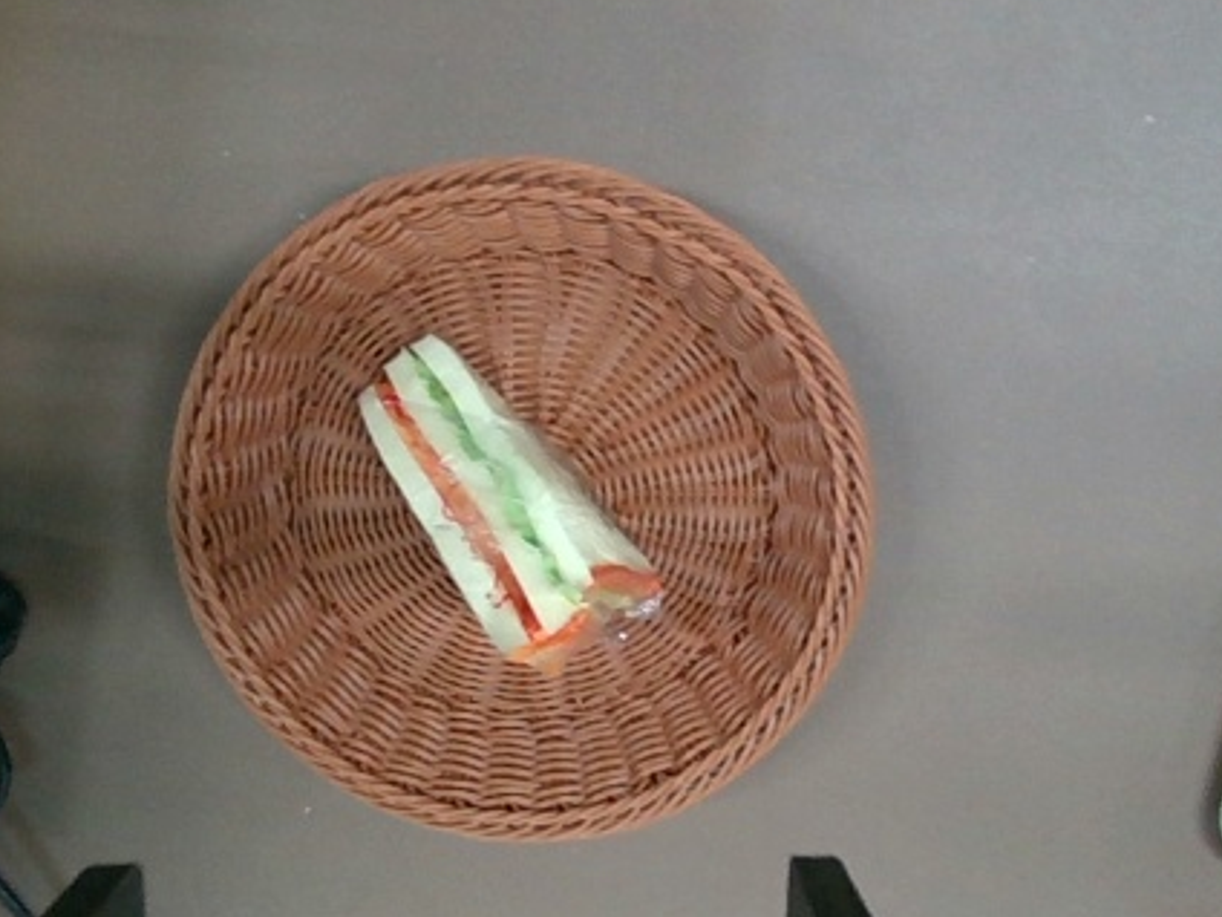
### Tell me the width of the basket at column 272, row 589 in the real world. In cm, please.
29.1

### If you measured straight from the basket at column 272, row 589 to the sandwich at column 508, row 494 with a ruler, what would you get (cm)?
14.7

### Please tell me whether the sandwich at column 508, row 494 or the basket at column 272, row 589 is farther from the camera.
basket

